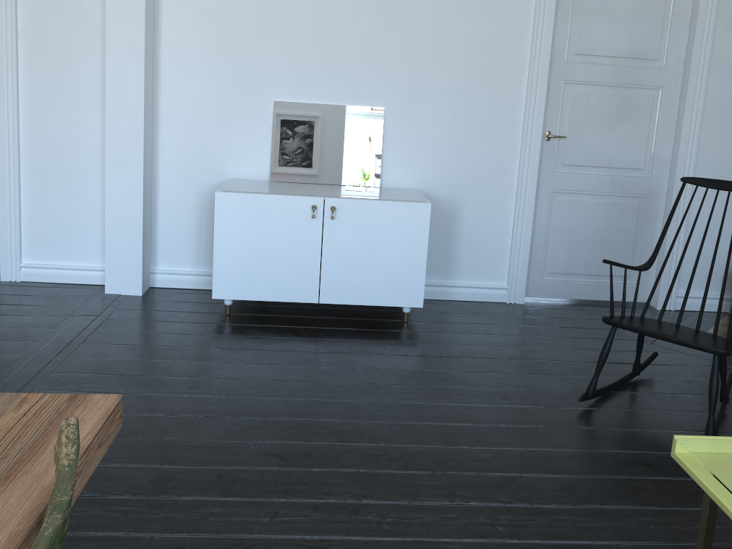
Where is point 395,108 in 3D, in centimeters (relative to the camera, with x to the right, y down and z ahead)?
(19, -105, 395)

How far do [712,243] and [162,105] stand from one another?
3732 millimetres

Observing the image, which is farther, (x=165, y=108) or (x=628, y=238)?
(x=628, y=238)

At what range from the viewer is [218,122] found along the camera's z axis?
391 cm

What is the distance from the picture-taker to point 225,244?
355 cm

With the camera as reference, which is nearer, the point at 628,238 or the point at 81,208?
the point at 81,208

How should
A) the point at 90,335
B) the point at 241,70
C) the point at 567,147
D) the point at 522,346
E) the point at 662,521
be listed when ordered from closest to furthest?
the point at 662,521 < the point at 90,335 < the point at 522,346 < the point at 241,70 < the point at 567,147

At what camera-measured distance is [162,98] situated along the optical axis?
12.6 ft

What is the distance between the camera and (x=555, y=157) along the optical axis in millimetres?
4144

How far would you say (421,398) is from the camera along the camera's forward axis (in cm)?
289

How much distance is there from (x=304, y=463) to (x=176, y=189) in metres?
2.27

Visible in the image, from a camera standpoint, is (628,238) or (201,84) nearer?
(201,84)

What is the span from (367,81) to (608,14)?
5.28 feet

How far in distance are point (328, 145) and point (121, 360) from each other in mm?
1755

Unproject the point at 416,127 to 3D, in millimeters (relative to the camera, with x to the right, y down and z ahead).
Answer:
(326, -933, 3984)

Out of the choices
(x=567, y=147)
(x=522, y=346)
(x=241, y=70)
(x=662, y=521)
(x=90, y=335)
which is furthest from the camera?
(x=567, y=147)

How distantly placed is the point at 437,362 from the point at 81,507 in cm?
177

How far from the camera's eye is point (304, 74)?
12.7 ft

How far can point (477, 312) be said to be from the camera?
161 inches

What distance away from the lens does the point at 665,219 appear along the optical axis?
4.27 m

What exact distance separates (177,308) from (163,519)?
1.93m

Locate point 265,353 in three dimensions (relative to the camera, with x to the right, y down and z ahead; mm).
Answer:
(-504, 389, 3256)

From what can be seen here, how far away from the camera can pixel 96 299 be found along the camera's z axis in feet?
12.7
